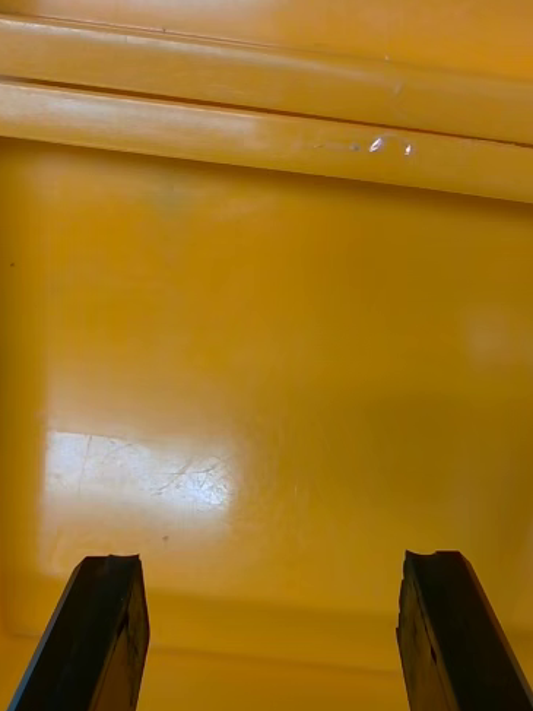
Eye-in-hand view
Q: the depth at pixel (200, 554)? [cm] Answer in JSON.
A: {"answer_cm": 30.4}
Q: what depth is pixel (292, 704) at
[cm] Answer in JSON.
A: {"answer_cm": 32.5}
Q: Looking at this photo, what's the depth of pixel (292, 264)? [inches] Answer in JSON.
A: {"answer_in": 9.3}
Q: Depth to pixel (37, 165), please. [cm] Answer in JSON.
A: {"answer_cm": 22.4}
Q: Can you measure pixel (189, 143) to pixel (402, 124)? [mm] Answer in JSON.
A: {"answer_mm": 60}
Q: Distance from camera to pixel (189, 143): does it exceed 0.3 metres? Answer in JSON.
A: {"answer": false}
